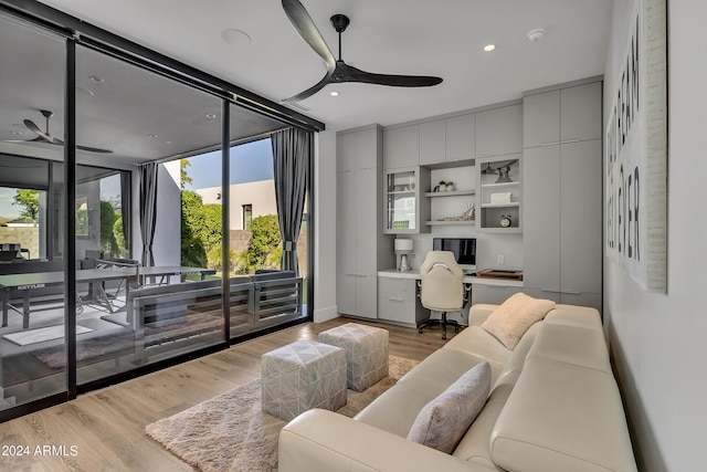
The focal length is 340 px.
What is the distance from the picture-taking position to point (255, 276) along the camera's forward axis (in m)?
4.45

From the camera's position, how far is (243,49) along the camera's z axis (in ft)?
9.68

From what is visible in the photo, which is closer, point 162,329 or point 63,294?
point 63,294

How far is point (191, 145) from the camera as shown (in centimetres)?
413

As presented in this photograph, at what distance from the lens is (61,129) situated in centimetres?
261

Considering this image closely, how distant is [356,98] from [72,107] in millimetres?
2662

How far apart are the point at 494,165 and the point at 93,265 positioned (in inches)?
171

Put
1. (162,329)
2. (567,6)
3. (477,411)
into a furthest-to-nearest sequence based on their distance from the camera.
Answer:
1. (162,329)
2. (567,6)
3. (477,411)

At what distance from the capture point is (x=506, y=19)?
100 inches

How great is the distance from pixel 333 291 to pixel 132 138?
319 cm

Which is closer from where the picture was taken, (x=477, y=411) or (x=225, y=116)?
(x=477, y=411)

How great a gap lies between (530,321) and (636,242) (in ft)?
5.61

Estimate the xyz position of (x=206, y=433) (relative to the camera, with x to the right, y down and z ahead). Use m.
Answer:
(-0.92, 1.23, 2.14)

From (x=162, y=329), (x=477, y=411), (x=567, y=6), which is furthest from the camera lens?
(x=162, y=329)

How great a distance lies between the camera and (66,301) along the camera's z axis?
258cm

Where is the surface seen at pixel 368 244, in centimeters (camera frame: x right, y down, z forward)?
(22, 13, 501)

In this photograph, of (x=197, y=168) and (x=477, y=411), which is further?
(x=197, y=168)

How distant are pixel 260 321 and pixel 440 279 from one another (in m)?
2.32

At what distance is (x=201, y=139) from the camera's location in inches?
160

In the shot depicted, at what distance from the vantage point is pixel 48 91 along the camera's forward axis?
8.51ft

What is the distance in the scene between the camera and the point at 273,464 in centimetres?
186

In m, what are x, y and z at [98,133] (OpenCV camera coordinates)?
(-2.14, -0.87, 2.90)

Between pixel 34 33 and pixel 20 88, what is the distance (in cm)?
45
